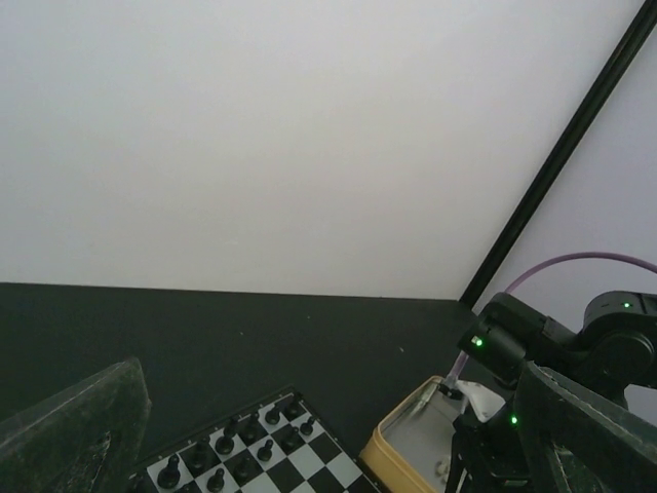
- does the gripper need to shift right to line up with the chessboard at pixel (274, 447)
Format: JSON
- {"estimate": false}
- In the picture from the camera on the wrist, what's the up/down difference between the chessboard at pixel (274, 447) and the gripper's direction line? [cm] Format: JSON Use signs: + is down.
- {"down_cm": 31.2}
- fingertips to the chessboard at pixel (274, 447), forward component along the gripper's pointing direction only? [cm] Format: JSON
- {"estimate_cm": 22.7}
